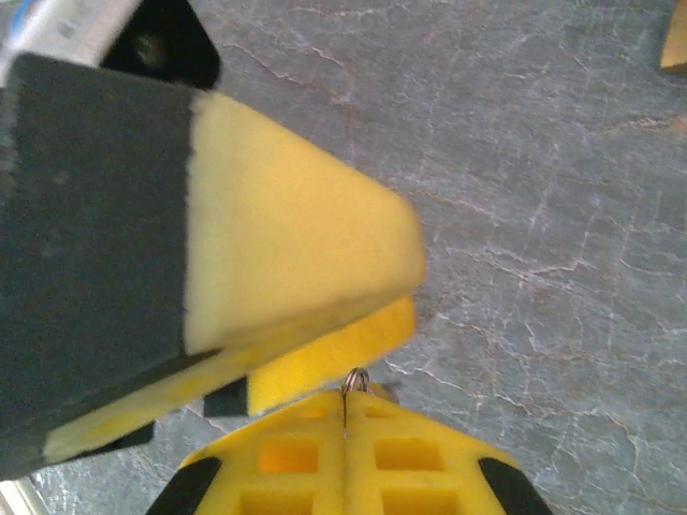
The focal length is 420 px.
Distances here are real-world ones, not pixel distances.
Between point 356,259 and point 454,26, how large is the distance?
0.653ft

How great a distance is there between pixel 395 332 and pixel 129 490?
193mm

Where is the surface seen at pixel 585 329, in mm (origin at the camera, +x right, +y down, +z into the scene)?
(97, 31, 170)

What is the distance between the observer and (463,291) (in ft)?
0.618

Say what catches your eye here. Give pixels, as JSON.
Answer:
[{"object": "thin metal ring", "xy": [356, 378]}]

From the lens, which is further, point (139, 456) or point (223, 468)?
point (139, 456)

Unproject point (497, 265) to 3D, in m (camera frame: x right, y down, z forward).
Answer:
(0.066, 0.005, 0.186)

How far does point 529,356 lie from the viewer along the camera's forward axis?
175mm

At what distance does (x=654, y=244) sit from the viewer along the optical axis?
6.60 inches

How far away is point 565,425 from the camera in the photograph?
0.547 feet

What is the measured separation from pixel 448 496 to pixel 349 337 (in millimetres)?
78

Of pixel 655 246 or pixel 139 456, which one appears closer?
pixel 655 246

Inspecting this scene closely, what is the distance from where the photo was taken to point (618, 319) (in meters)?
0.167

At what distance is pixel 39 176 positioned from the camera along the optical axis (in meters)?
0.052

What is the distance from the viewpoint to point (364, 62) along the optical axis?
8.88 inches

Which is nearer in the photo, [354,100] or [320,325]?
[320,325]

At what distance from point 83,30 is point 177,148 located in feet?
0.269

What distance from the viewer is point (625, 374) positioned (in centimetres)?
16.3
